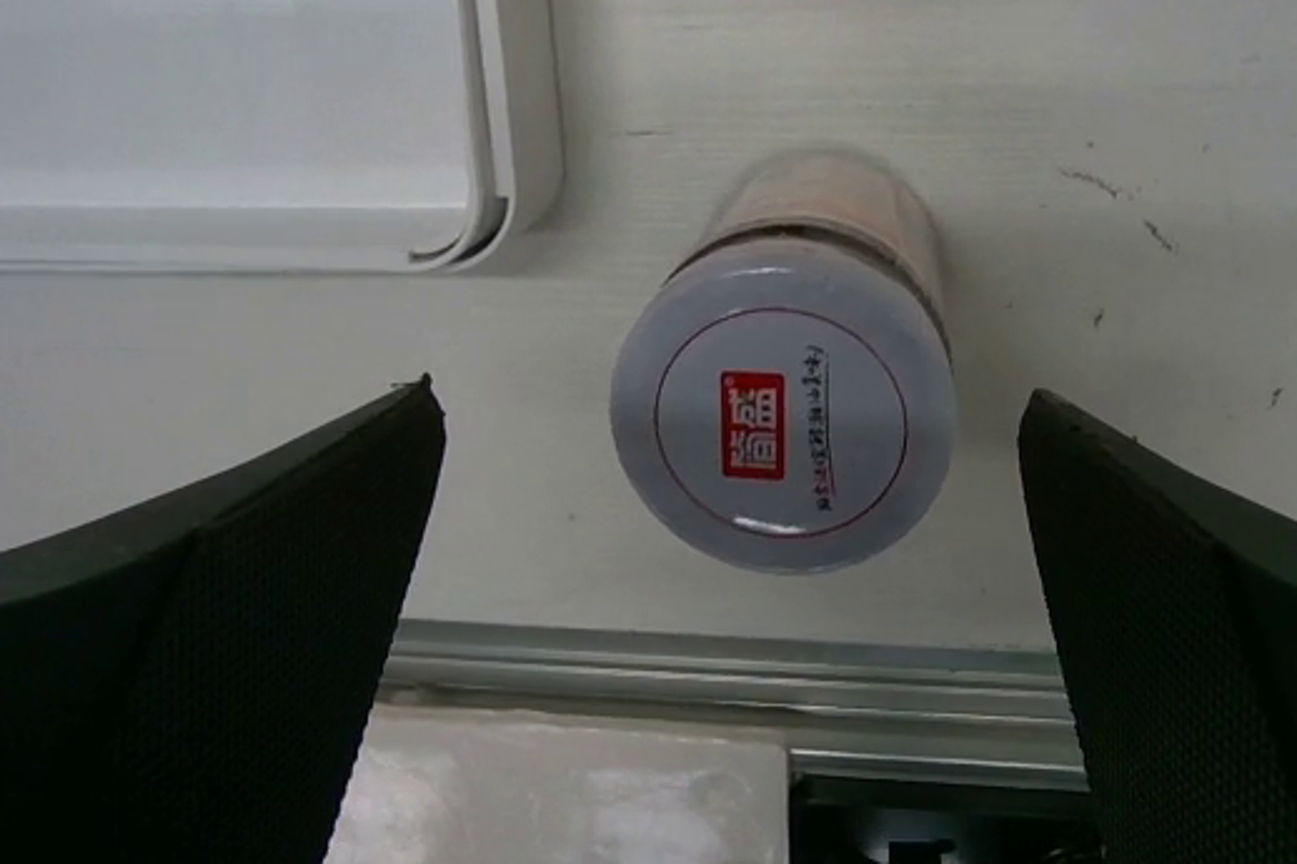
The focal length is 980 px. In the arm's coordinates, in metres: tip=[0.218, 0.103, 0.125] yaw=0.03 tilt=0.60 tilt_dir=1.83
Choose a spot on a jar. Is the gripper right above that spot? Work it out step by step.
Jar: at (782, 376)
Where the gripper would land: (749, 366)
Error right in the image ≈ 0.006 m
Error up in the image ≈ -0.001 m
Image right, in the arm's axes = (cos(yaw), sin(yaw)) = (cos(0.03), sin(0.03)) = (1.000, 0.030)
Image up, in the arm's axes = (-sin(yaw), cos(yaw)) = (-0.030, 1.000)
Move = error right × image right + error up × image up = 0.006 × (1.000, 0.030) + (-0.001) × (-0.030, 1.000) = (0.006, -0.001) m
Goal = tip + move = (0.218, 0.103) + (0.006, -0.001) = (0.224, 0.102) m
Length of the move = √(0.006² + (-0.001)²) = 0.006 m
Lined up (within 0.02 m)? 0.006 < 0.02, so yes
